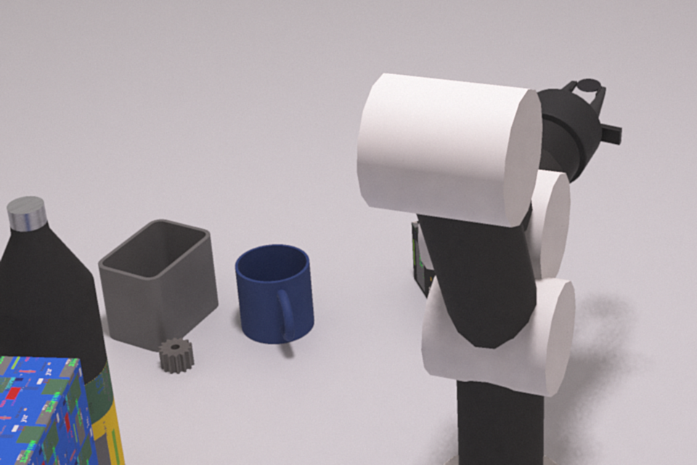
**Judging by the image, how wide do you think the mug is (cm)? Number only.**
8

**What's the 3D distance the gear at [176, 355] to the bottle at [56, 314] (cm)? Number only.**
32

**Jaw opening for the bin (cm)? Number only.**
12

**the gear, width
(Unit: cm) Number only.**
3

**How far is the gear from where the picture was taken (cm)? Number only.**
151

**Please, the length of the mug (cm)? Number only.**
11

